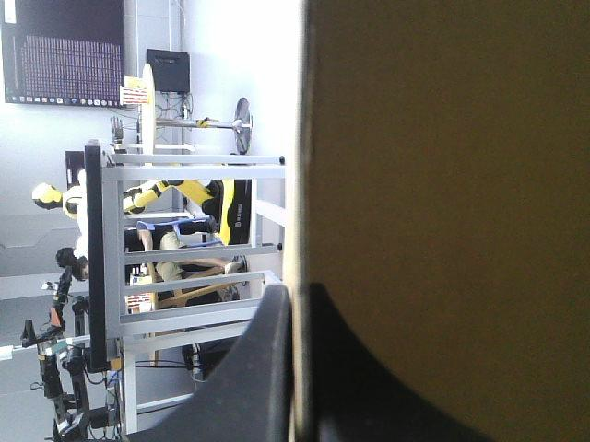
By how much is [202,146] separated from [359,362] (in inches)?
191.22

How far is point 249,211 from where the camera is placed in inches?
132.82

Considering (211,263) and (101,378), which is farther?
(211,263)

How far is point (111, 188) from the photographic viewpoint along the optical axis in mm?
1559

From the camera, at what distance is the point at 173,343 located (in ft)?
6.197

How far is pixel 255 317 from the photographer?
0.321 feet

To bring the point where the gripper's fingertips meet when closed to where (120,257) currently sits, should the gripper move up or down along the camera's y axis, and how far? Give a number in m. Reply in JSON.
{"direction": "down", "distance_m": 0.179}

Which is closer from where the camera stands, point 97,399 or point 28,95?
point 97,399

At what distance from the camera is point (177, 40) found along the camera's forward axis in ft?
17.686

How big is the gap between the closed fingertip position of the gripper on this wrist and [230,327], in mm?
1992

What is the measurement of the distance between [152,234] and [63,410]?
2319 mm

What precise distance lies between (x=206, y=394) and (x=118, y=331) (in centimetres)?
176.5

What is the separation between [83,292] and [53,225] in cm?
325.9

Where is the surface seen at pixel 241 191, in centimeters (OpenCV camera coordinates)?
(-37.4, -4.7, 337.5)

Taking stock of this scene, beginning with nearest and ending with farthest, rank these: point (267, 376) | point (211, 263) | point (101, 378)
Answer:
point (267, 376) → point (101, 378) → point (211, 263)

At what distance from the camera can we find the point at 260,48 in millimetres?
3136

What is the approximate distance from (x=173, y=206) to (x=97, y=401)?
3372mm

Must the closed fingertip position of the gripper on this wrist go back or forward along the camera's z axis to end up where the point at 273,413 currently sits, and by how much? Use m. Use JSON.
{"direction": "back", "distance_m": 0.054}

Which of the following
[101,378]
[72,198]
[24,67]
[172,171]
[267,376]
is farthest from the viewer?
[24,67]

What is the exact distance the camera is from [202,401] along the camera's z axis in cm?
6.9

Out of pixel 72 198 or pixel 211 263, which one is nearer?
pixel 72 198

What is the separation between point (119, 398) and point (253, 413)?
2.324 m

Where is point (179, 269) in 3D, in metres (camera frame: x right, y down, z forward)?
(-0.909, 0.577, 3.703)

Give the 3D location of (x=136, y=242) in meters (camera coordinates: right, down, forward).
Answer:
(-1.303, 0.374, 3.859)

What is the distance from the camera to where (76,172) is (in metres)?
5.123

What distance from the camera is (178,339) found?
1899 millimetres

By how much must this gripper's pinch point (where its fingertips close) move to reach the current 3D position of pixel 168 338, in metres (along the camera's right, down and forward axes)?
(-0.507, 0.544, 1.759)
